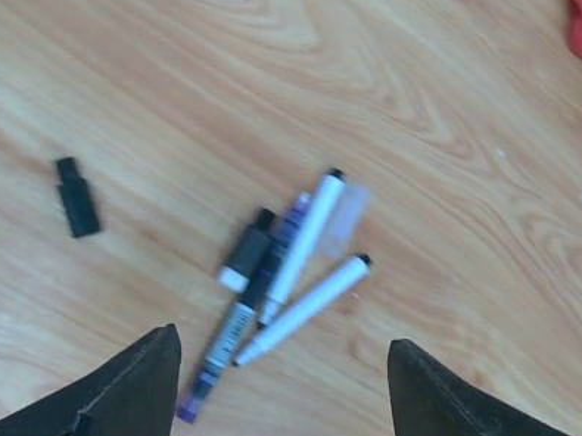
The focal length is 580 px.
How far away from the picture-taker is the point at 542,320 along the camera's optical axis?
32.6 centimetres

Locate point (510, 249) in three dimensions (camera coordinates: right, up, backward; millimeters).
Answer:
(123, -18, -324)

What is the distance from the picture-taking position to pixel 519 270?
1.064ft

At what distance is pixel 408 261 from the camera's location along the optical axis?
0.30m

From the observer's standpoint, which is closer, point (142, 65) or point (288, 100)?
point (142, 65)

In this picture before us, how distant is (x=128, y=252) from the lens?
0.26m

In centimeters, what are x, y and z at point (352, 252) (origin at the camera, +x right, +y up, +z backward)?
(3.1, -1.8, -29.2)

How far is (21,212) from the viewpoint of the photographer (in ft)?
0.80

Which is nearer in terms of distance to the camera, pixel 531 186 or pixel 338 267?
pixel 338 267

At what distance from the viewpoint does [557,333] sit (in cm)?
32.9

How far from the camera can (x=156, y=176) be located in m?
0.26

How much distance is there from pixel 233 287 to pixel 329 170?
78mm

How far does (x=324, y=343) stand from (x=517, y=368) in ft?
0.39

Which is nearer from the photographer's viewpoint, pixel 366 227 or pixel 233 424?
pixel 233 424

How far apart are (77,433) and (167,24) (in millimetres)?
229

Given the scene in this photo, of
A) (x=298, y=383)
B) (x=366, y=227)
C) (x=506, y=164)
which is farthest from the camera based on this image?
(x=506, y=164)

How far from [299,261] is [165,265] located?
0.06 m

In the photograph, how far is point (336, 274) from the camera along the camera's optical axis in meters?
0.28

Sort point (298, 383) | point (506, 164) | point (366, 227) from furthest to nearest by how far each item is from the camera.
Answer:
point (506, 164) → point (366, 227) → point (298, 383)

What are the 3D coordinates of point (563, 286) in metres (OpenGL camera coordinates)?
(0.159, -0.040, -0.333)

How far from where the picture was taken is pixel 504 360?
0.32 metres

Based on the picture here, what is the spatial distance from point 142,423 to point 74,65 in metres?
0.20

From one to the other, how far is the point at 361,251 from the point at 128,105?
131 millimetres
